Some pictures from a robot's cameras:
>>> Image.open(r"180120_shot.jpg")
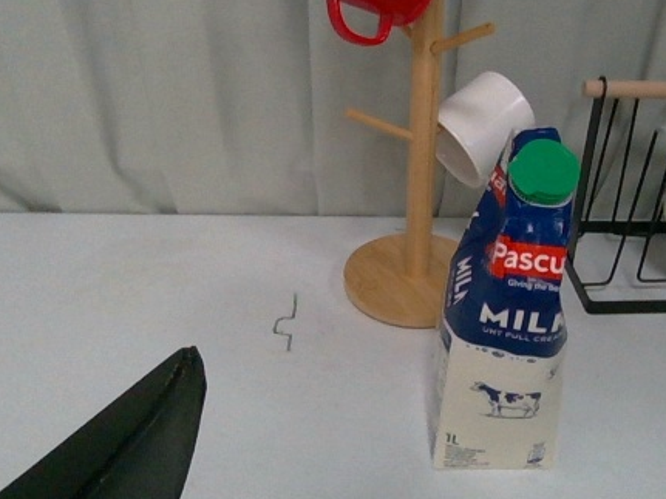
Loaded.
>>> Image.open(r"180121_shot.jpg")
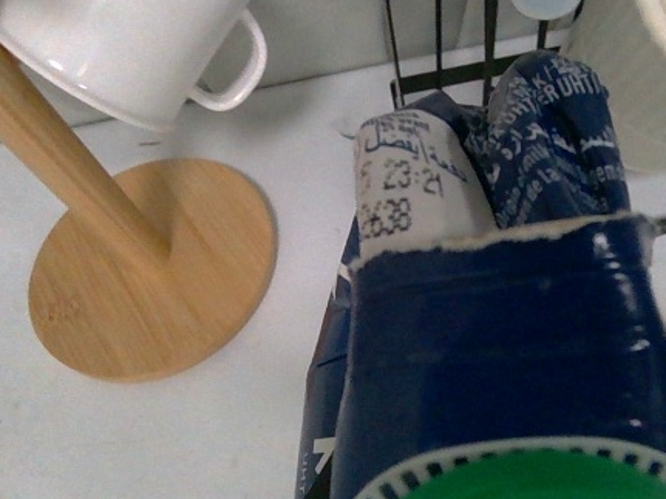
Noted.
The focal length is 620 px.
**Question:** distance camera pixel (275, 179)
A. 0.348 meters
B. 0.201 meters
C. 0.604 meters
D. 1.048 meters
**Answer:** A

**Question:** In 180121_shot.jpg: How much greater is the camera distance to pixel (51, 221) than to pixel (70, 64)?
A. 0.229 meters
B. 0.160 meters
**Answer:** B

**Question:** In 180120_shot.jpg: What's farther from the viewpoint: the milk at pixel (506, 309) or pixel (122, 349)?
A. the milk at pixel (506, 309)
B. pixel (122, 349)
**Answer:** B

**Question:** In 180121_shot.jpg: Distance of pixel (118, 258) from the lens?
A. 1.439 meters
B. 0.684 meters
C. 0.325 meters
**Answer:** C

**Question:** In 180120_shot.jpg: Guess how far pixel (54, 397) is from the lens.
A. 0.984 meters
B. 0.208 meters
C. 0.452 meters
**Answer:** C

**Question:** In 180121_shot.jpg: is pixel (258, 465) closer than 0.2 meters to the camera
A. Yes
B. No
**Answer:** B

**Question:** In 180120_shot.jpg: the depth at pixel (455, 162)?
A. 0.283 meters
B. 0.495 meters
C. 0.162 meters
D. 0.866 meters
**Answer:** B

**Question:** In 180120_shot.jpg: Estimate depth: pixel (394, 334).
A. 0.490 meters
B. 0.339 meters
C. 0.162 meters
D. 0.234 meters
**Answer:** A

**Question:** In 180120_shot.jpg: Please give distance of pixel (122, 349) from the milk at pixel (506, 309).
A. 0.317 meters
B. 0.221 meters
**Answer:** A

